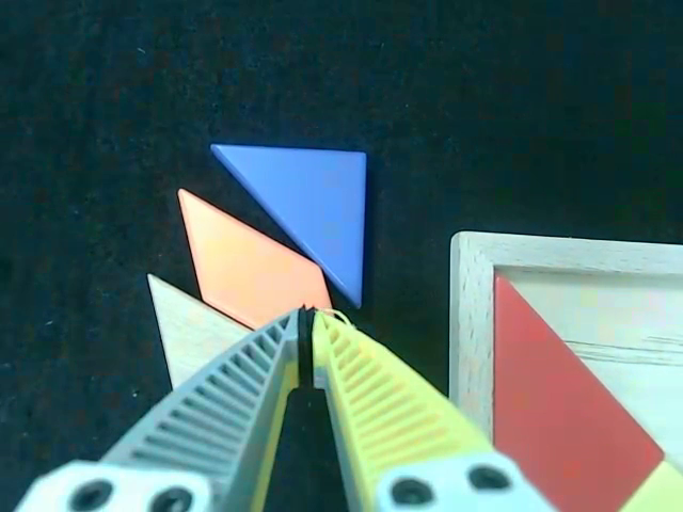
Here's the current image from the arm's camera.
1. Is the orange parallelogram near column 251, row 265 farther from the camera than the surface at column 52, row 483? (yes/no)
Yes
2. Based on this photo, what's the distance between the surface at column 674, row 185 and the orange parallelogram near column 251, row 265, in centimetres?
About 14.0 cm
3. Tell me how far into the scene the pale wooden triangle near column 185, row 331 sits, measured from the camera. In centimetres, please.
About 14.1 cm
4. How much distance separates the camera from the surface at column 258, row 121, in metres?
About 0.158 m
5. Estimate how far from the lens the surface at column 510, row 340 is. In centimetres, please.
About 14.0 cm
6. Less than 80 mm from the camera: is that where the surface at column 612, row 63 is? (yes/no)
No
